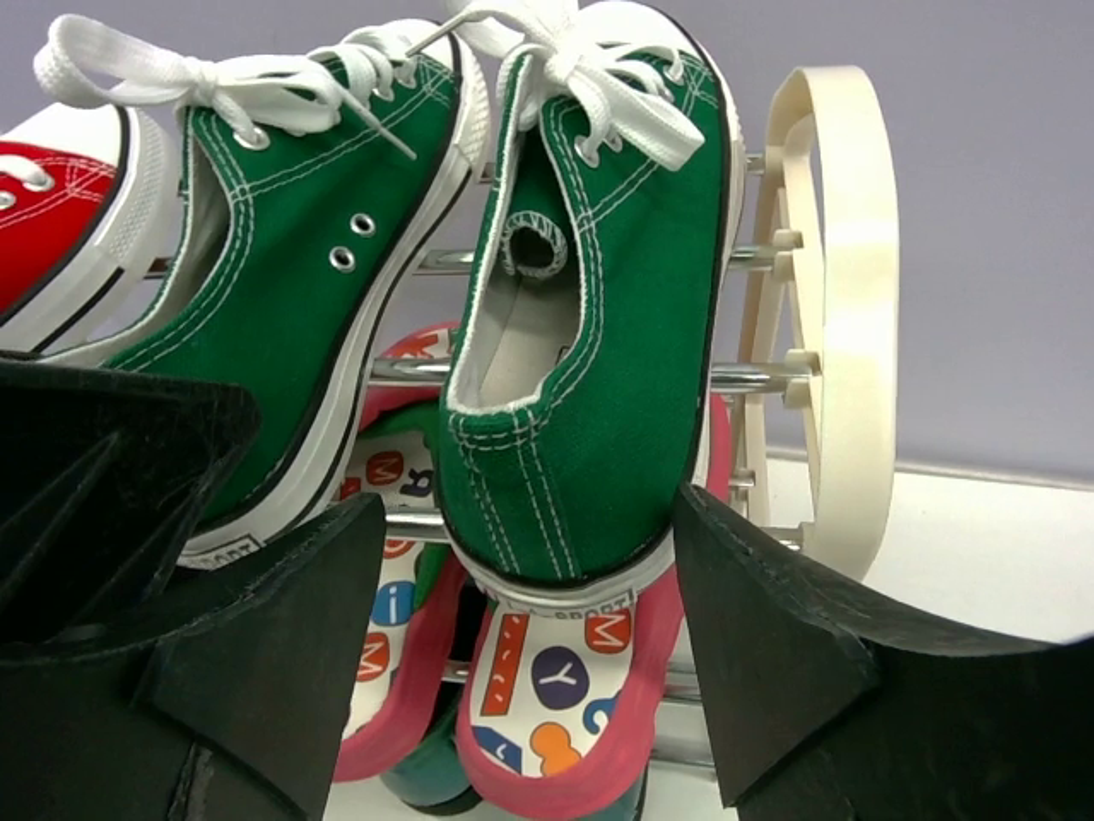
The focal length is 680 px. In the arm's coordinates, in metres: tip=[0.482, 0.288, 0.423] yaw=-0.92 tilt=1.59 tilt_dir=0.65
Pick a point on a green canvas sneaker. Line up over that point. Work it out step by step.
Green canvas sneaker: pixel (575, 392)
Spot straight below the gripper: (526, 502)
Gap right in the picture ≈ 0.014 m
Gap up in the picture ≈ 0.012 m
Picture right, in the arm's axes = (cos(yaw), sin(yaw)) = (cos(-0.92), sin(-0.92)) = (0.606, -0.796)
Picture up, in the arm's axes = (-sin(yaw), cos(yaw)) = (0.796, 0.606)
Move = gap right * picture right + gap up * picture up = 0.014 * (0.606, -0.796) + 0.012 * (0.796, 0.606) = (0.018, -0.004) m
Target = tip + move = (0.482, 0.288) + (0.018, -0.004) = (0.500, 0.284) m
Distance to move = sqrt(0.018^2 + (-0.004)^2) = 0.018 m
Lined up to begin with (within 0.02 m)? 0.018 < 0.02, so yes
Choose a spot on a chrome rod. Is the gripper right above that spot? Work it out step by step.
Chrome rod: pixel (407, 522)
Spot straight below the gripper: (526, 502)
Gap right in the picture ≈ -0.042 m
Gap up in the picture ≈ 0.024 m, ignoring height (the point only appears below the landing spot because of the viewpoint)
Picture right, in the arm's axes = (cos(yaw), sin(yaw)) = (cos(-0.92), sin(-0.92)) = (0.606, -0.796)
Picture up, in the arm's axes = (-sin(yaw), cos(yaw)) = (0.796, 0.606)
Move = gap right * picture right + gap up * picture up = -0.042 * (0.606, -0.796) + 0.024 * (0.796, 0.606) = (-0.006, 0.048) m
Target = tip + move = (0.482, 0.288) + (-0.006, 0.048) = (0.476, 0.336) m
Distance to move = sqrt((-0.006)^2 + 0.048^2) = 0.048 m
Lined up (within 0.02 m)? 0.048 >= 0.02, so no
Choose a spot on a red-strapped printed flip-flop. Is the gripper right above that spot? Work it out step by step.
Red-strapped printed flip-flop: pixel (564, 691)
Spot straight below the gripper: (526, 502)
Gap right in the picture ≈ -0.013 m, ignoring height (the point only appears right of the landing spot because of the viewpoint)
Gap up in the picture ≈ 0.013 m, ignoring height (the point only appears below the landing spot because of the viewpoint)
Picture right, in the arm's axes = (cos(yaw), sin(yaw)) = (cos(-0.92), sin(-0.92)) = (0.606, -0.796)
Picture up, in the arm's axes = (-sin(yaw), cos(yaw)) = (0.796, 0.606)
Move = gap right * picture right + gap up * picture up = -0.013 * (0.606, -0.796) + 0.013 * (0.796, 0.606) = (0.002, 0.018) m
Target = tip + move = (0.482, 0.288) + (0.002, 0.018) = (0.484, 0.306) m
Distance to move = sqrt(0.002^2 + 0.018^2) = 0.018 m
Lined up (within 0.02 m)? 0.018 < 0.02, so yes
